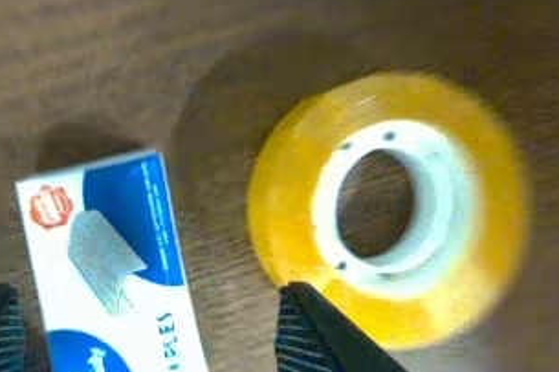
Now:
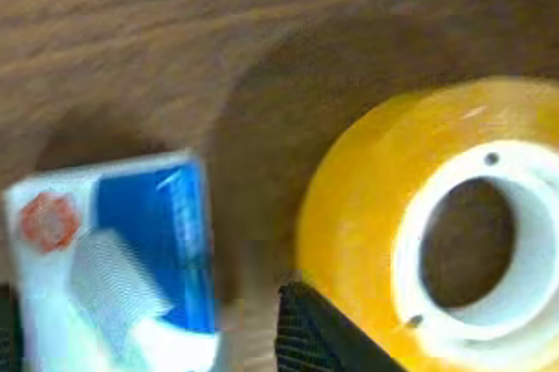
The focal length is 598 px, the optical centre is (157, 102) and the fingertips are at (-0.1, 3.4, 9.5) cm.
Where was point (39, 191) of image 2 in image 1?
[41, 185]
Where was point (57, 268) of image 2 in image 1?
[59, 241]
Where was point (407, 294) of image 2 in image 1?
[331, 245]
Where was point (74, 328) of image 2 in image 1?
[75, 286]
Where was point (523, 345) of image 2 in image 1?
[425, 274]
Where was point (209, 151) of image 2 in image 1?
[172, 146]
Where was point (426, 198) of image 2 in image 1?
[338, 170]
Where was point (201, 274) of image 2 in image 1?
[171, 240]
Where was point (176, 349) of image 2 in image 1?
[155, 296]
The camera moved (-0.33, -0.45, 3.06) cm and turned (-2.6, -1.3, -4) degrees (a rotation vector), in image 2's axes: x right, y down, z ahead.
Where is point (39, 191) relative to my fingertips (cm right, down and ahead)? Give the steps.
In image 1: (41, 185)
Lens distortion: small
With the camera's turn undone = (41, 185) rotated by (2.6, 1.3, 4) degrees = (51, 149)
Parallax in y = 149 - 191 = -42 px
Pixels from centre = 149 - 102 = 47 px
Depth = (focal length * move down - pixels from centre * move ahead) / parallax = (598 * (-0.45) - 47 * 3.06) / (-42) = (-269.1 - 143.82) / (-42) = -412.92 / (-42) = 9.8 cm
Right of the camera = (x - centre x) * depth / focal length = (39 - 157) * 9.8 / 598 = -1.9 cm
Down from the camera = (y - centre y) * depth / focal length = (191 - 102) * 9.8 / 598 = 1.5 cm
Offset = (right, down, depth) - fingertips = (-1.9, 1.5, 9.8) - (-0.1, 3.4, 9.5) = (-1.8, -1.9, 0.3) cm
Would closing now pinch that exact spot? maybe
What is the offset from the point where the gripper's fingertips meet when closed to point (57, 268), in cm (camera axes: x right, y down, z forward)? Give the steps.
In image 1: (59, 241)
Lens distortion: small
With the camera's turn undone = (59, 241) rotated by (2.6, 1.3, 4) degrees = (65, 206)
Parallax in y = 206 - 268 = -62 px
Pixels from centre = 206 - 102 = 104 px
Depth = (focal length * move down - pixels from centre * move ahead) / parallax = (598 * (-0.45) - 104 * 3.06) / (-62) = (-269.1 - 318.24) / (-62) = -587.34 / (-62) = 9.5 cm
Right of the camera = (x - centre x) * depth / focal length = (57 - 157) * 9.5 / 598 = -1.6 cm
Down from the camera = (y - centre y) * depth / focal length = (268 - 102) * 9.5 / 598 = 2.6 cm
Offset = (right, down, depth) - fingertips = (-1.6, 2.6, 9.5) - (-0.1, 3.4, 9.5) = (-1.5, -0.8, 0.0) cm
Would closing now pinch that exact spot? yes
